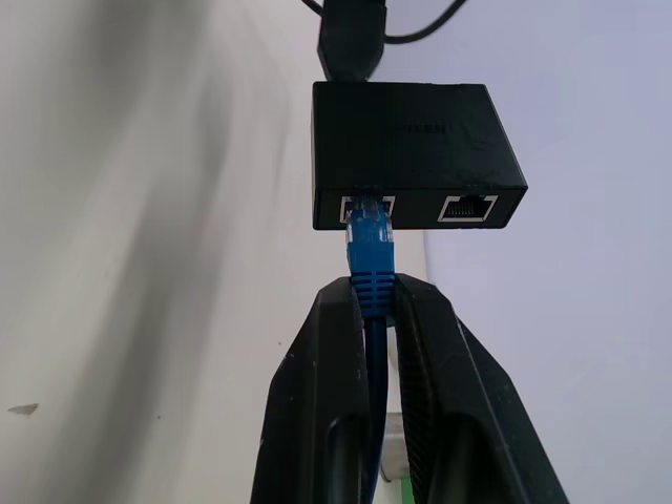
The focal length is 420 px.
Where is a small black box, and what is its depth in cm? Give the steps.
Location: (425, 147)
Endpoints: (313, 155), (513, 155)
Apparent span = 513 - 313 = 200 px
True span ≈ 5.5 cm
Depth = focal length * true span / apparent span = 420 * 5.5 / 200 = 11.6 cm
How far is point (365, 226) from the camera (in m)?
0.10
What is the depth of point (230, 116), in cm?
25.9
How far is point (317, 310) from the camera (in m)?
0.08
